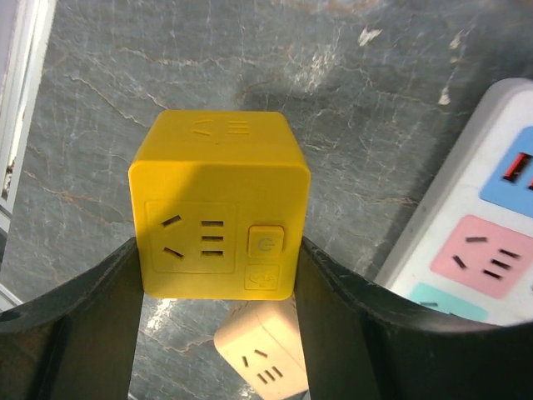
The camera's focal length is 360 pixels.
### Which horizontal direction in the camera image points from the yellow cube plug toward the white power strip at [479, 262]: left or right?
right

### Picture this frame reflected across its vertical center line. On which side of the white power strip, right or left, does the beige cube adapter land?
right

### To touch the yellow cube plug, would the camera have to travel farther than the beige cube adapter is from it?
no

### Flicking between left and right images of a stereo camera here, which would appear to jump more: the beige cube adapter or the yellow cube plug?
the yellow cube plug

